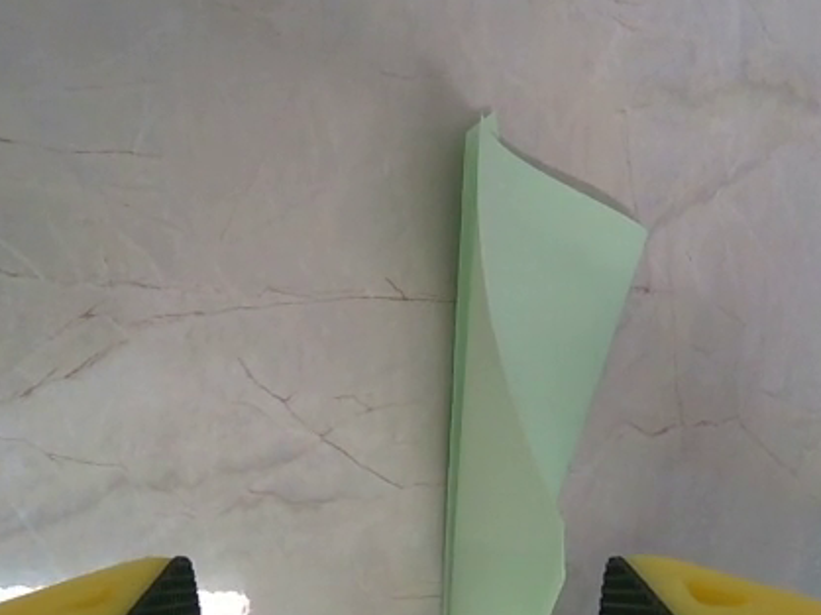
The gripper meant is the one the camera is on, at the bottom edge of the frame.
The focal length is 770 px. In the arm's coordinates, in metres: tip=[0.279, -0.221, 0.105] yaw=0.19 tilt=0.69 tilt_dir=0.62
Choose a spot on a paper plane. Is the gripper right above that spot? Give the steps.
Paper plane: pixel (529, 362)
Where the gripper would land: (144, 413)
Gap right in the picture ≈ 0.111 m
Gap up in the picture ≈ -0.006 m (as if seen from straight overhead; perspective puts the point's pixel above the landing spot)
Picture right, in the arm's axes = (cos(yaw), sin(yaw)) = (cos(0.19), sin(0.19)) = (0.982, 0.189)
Picture up, in the arm's axes = (-sin(yaw), cos(yaw)) = (-0.189, 0.982)
Move = gap right * picture right + gap up * picture up = 0.111 * (0.982, 0.189) + (-0.006) * (-0.189, 0.982) = (0.110, 0.015) m
New position = tip + move = (0.279, -0.221) + (0.110, 0.015) = (0.389, -0.206) m
Length of the move = sqrt(0.110^2 + 0.015^2) = 0.111 m
Lined up (within 0.02 m)? 0.111 >= 0.02, so no
